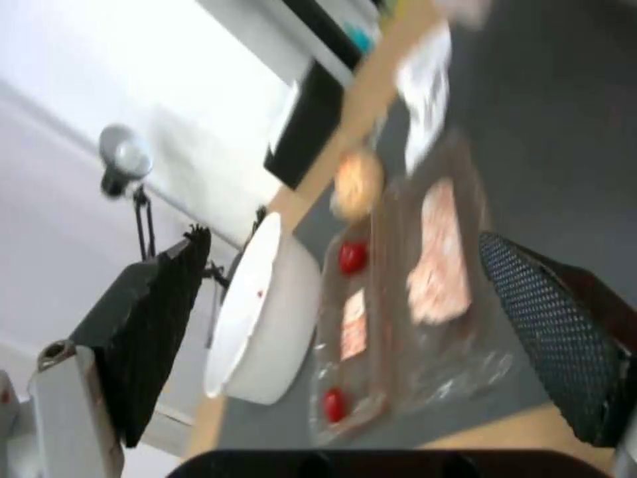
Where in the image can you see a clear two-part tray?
[405,299]

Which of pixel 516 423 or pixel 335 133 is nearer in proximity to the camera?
pixel 516 423

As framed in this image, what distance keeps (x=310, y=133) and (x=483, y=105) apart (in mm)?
472

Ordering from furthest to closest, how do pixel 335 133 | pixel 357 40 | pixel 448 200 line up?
pixel 357 40 > pixel 335 133 > pixel 448 200

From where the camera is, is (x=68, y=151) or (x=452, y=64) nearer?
(x=452, y=64)

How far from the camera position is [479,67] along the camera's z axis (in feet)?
1.226

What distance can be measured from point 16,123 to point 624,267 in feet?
4.596

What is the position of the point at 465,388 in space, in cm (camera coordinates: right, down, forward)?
(11.1, 8.5, 24.2)

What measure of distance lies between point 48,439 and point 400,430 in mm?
273

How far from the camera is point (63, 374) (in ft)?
0.219

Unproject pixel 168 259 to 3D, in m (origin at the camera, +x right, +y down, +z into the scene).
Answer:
(-0.046, 0.005, 0.098)

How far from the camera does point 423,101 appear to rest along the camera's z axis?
1.368 feet

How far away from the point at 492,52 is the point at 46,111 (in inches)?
47.03

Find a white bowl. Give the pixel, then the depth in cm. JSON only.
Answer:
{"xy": [266, 319], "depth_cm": 41.4}

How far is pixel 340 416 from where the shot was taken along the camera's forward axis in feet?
1.145

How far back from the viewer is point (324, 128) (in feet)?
2.478

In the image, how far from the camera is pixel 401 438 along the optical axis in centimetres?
27.6

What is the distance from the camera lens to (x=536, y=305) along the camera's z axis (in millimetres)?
90

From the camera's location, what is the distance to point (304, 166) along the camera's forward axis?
81.8 cm
